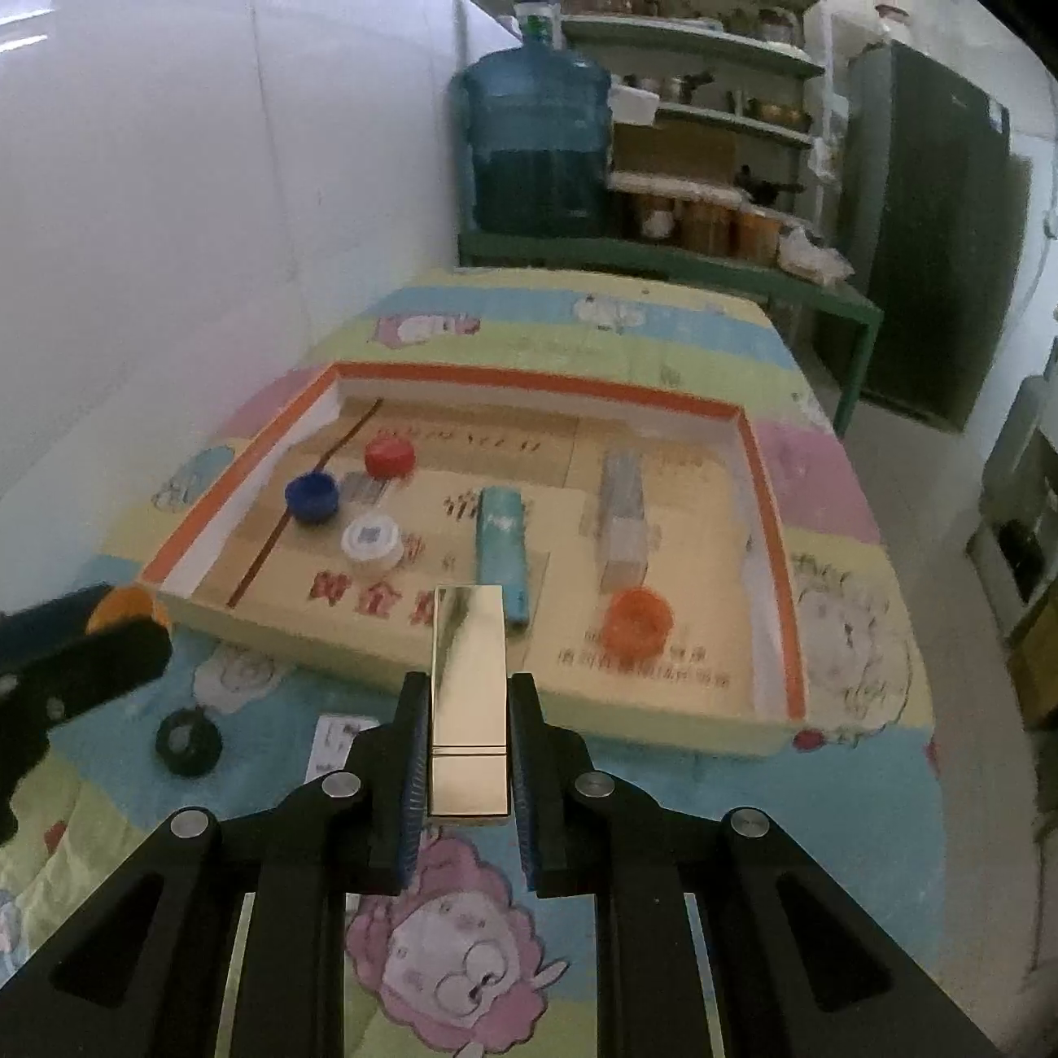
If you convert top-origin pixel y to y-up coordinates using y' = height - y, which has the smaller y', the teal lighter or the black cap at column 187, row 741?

the black cap

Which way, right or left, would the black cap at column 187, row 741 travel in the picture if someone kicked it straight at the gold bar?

right

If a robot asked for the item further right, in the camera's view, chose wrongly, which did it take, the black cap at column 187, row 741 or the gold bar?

the black cap

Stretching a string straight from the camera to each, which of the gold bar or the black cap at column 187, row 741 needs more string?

the black cap

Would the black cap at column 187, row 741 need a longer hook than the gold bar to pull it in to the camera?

yes

